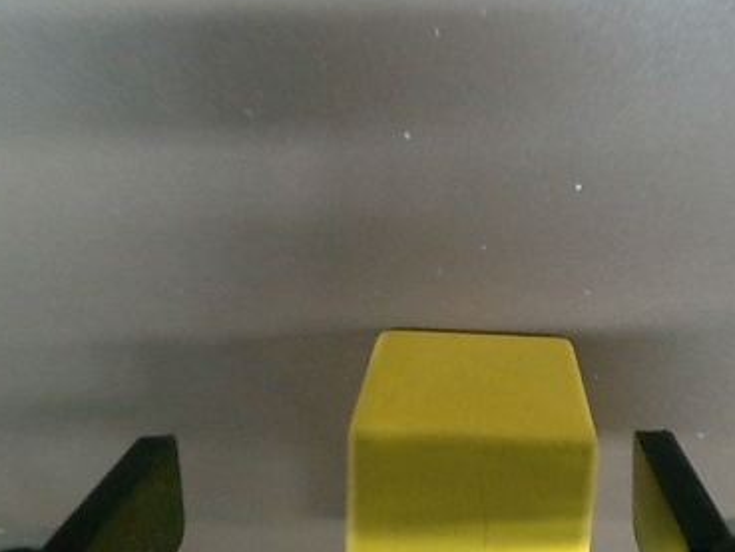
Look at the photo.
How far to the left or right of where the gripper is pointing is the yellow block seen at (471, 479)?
1.3 cm right

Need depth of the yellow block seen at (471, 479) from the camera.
15.5 cm

